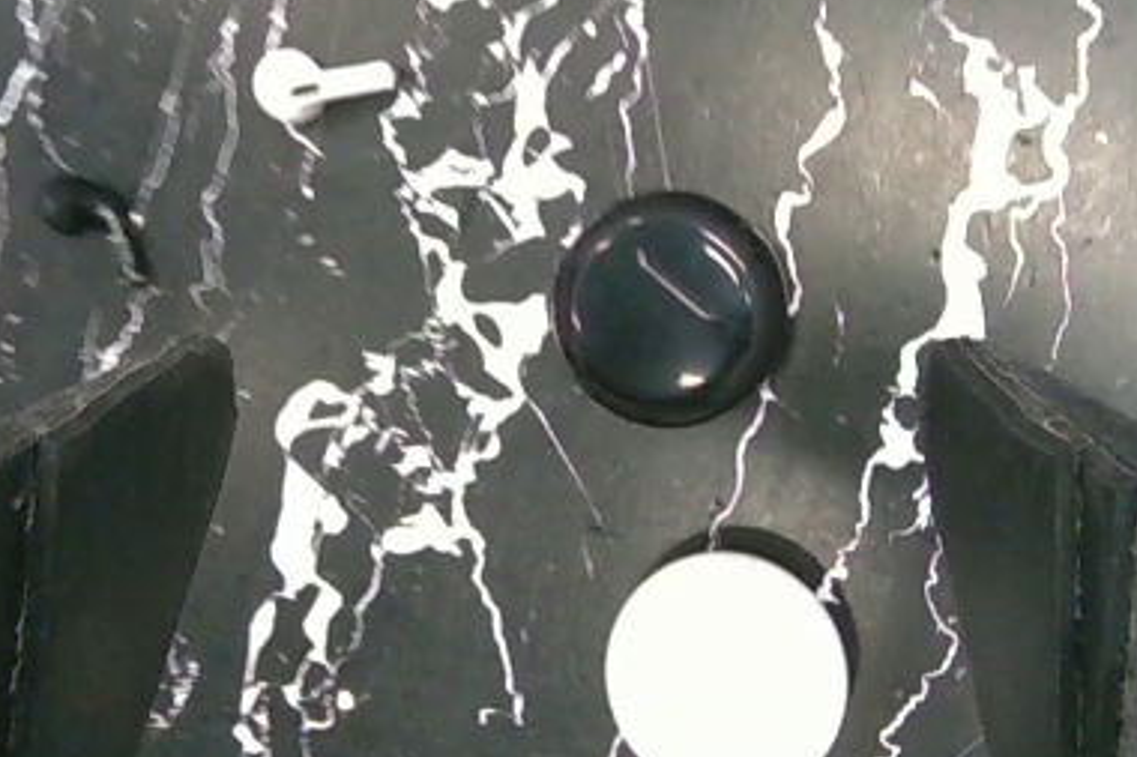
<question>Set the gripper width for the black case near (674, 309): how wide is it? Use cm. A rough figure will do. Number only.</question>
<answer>5</answer>
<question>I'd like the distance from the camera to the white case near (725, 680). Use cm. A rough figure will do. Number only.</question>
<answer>24</answer>
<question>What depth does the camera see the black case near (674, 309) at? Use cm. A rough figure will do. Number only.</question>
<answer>24</answer>
